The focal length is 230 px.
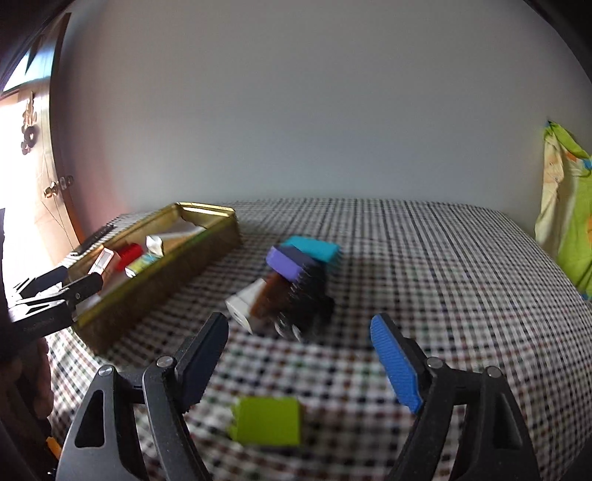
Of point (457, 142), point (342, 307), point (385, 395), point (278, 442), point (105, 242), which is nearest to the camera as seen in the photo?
point (278, 442)

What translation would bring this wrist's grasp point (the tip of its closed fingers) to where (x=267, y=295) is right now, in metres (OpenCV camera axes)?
(-0.026, -0.004, 0.051)

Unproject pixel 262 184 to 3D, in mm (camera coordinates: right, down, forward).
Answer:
(-81, -155, 480)

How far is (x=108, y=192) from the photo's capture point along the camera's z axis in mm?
573

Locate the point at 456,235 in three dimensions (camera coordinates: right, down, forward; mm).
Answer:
(248, -30, 296)

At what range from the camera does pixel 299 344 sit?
175 mm

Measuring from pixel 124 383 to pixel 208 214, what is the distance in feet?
1.079

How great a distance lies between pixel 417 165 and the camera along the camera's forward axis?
388 mm

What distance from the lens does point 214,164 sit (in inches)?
18.63

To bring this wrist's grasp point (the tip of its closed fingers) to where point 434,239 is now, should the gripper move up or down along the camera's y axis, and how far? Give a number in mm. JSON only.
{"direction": "up", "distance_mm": 58}

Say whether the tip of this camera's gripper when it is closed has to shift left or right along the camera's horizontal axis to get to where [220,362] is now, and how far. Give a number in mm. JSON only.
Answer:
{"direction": "left", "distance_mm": 64}

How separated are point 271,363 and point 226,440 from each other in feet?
0.232

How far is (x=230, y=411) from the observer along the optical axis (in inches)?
4.89

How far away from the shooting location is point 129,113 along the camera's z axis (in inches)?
16.23

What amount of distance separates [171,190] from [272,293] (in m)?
0.520

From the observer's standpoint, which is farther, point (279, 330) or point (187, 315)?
point (187, 315)

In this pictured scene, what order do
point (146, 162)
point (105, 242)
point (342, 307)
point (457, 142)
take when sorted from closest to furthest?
point (342, 307) < point (105, 242) < point (457, 142) < point (146, 162)

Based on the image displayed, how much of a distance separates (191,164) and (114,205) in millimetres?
419

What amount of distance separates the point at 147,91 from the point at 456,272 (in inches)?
29.50

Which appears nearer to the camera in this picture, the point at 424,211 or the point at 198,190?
the point at 424,211

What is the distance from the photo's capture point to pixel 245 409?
0.322 ft

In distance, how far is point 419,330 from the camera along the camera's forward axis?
169 mm

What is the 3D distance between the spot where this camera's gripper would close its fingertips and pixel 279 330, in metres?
0.035

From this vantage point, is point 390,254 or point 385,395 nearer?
point 385,395

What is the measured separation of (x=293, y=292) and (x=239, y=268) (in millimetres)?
120

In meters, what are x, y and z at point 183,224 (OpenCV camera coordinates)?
(-0.224, -0.059, 0.399)

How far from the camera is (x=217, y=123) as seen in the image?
41.5 cm
